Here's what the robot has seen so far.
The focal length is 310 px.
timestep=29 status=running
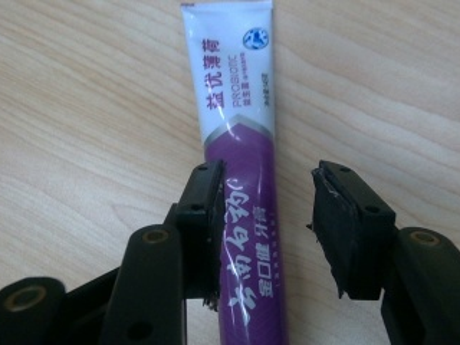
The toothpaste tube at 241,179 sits 13cm from the camera.
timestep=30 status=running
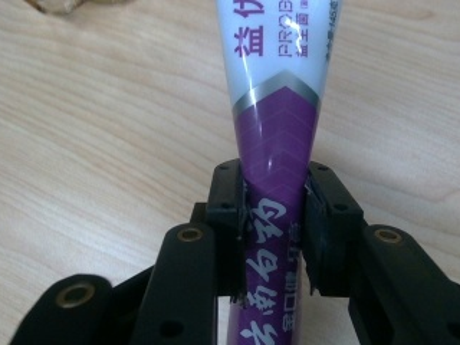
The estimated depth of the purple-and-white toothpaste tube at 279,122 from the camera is 8cm.
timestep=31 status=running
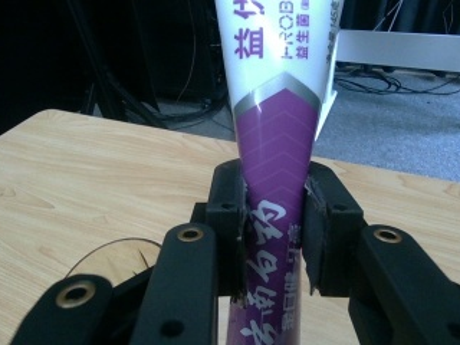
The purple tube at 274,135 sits 8cm from the camera.
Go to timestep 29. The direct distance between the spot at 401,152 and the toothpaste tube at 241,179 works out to 8cm.
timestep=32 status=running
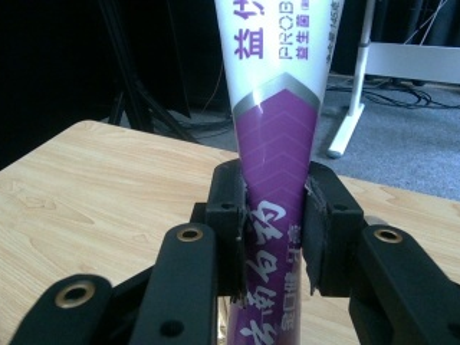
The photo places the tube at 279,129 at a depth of 8cm.
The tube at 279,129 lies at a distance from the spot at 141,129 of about 159cm.
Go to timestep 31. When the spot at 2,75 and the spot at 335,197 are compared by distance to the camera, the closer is the spot at 335,197.
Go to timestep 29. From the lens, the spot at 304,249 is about 15cm away.
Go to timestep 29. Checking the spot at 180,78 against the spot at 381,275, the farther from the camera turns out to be the spot at 180,78.
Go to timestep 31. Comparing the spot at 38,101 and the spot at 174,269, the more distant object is the spot at 38,101.
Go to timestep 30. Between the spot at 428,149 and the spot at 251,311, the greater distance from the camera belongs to the spot at 428,149.
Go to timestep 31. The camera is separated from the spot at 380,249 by 6cm.
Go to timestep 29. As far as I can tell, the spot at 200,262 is 8cm from the camera.
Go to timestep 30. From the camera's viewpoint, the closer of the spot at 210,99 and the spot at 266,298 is the spot at 266,298.
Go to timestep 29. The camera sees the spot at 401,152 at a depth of 15cm.
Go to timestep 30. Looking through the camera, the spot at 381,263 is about 6cm away.
